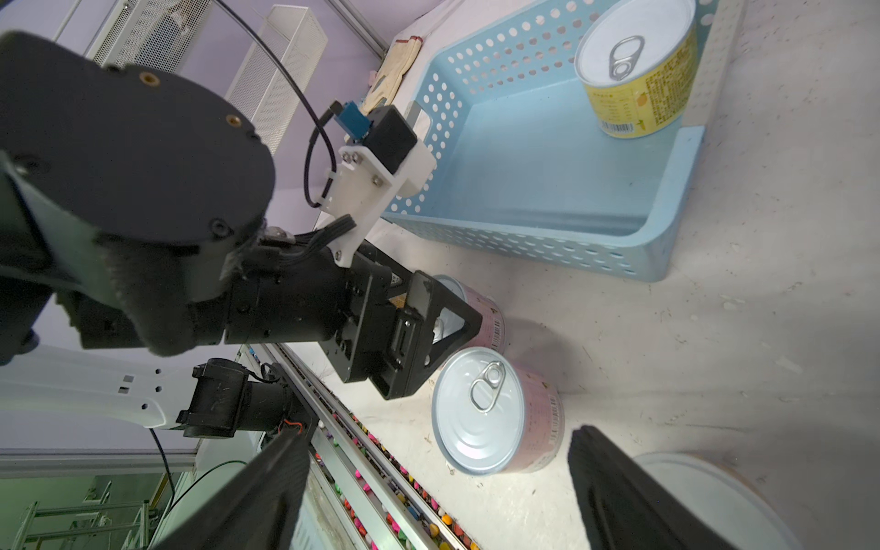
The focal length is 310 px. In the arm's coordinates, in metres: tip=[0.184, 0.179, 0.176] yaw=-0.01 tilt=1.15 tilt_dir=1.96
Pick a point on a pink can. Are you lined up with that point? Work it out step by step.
Pink can: pixel (496, 407)
Going straight down, the gripper lands at: (603, 456)
Error right in the image: about -0.041 m
Error up in the image: about 0.025 m
Image right, in the arm's axes = (cos(yaw), sin(yaw)) = (cos(-0.01), sin(-0.01)) = (1.000, -0.010)
Image up, in the arm's axes = (-sin(yaw), cos(yaw)) = (0.010, 1.000)
Move = error right * image right + error up * image up = -0.041 * (1.000, -0.010) + 0.025 * (0.010, 1.000) = (-0.041, 0.025) m
Goal = tip + move = (0.184, 0.179) + (-0.041, 0.025) = (0.143, 0.204) m
Length of the move = sqrt((-0.041)^2 + 0.025^2) = 0.048 m
Lined up (within 0.02 m)? 0.048 >= 0.02, so no
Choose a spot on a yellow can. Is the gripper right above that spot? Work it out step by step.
Yellow can: pixel (637, 50)
Going straight down, the gripper lands at: (603, 456)
Error right in the image: about 0.101 m
Error up in the image: about 0.228 m
Image right, in the arm's axes = (cos(yaw), sin(yaw)) = (cos(-0.01), sin(-0.01)) = (1.000, -0.010)
Image up, in the arm's axes = (-sin(yaw), cos(yaw)) = (0.010, 1.000)
Move = error right * image right + error up * image up = 0.101 * (1.000, -0.010) + 0.228 * (0.010, 1.000) = (0.103, 0.227) m
Goal = tip + move = (0.184, 0.179) + (0.103, 0.227) = (0.287, 0.406) m
Length of the move = sqrt(0.103^2 + 0.227^2) = 0.249 m
Lined up (within 0.02 m)? 0.249 >= 0.02, so no
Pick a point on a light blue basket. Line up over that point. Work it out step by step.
Light blue basket: pixel (539, 189)
Going straight down, the gripper lands at: (603, 456)
Error right in the image: about -0.003 m
Error up in the image: about 0.215 m
Image right, in the arm's axes = (cos(yaw), sin(yaw)) = (cos(-0.01), sin(-0.01)) = (1.000, -0.010)
Image up, in the arm's axes = (-sin(yaw), cos(yaw)) = (0.010, 1.000)
Move = error right * image right + error up * image up = -0.003 * (1.000, -0.010) + 0.215 * (0.010, 1.000) = (-0.001, 0.215) m
Goal = tip + move = (0.184, 0.179) + (-0.001, 0.215) = (0.183, 0.394) m
Length of the move = sqrt((-0.001)^2 + 0.215^2) = 0.215 m
Lined up to begin with (within 0.02 m)? 0.215 >= 0.02, so no
